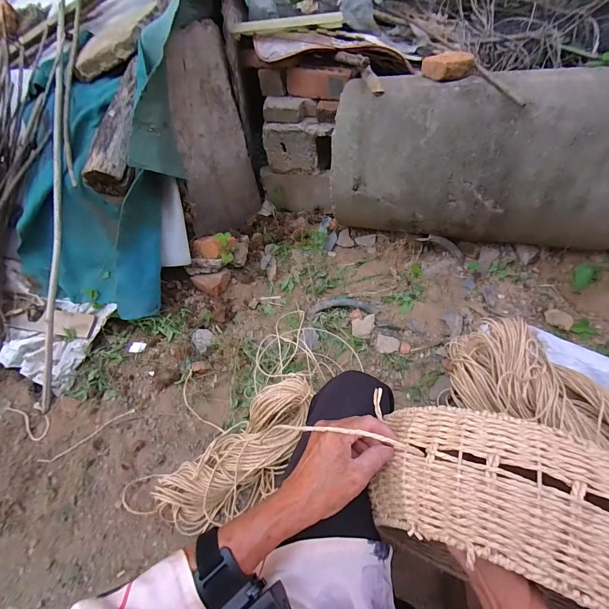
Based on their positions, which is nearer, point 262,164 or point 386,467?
point 386,467

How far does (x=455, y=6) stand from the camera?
1.392 metres

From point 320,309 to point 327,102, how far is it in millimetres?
771

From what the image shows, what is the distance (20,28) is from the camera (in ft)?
4.205

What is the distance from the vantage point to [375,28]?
1276mm

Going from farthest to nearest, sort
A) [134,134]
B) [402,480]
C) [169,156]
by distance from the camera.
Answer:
[169,156]
[134,134]
[402,480]

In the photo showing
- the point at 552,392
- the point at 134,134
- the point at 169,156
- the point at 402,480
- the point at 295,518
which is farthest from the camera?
the point at 169,156

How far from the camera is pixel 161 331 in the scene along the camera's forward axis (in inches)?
44.22

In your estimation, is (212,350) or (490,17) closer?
(212,350)

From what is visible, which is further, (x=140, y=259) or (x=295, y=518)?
(x=140, y=259)

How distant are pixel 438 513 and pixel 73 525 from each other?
951 millimetres

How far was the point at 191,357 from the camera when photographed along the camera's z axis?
103.6 centimetres

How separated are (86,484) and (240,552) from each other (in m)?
0.832

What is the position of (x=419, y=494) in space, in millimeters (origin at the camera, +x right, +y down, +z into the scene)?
(111, 182, 308)

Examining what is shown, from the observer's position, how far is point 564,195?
891 millimetres

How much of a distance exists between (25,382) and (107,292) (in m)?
0.402

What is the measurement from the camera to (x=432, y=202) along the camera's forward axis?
3.350 ft

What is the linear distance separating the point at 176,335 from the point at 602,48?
191.6 cm

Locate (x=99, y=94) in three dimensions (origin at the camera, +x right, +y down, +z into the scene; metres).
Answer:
(-0.738, -0.755, 1.158)

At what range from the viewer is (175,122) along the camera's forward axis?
3.495ft

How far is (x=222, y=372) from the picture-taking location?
101.5 cm

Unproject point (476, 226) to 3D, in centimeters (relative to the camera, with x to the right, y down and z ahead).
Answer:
(55.9, -25.4, 104.1)

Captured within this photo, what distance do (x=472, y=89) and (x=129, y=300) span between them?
1.221 m
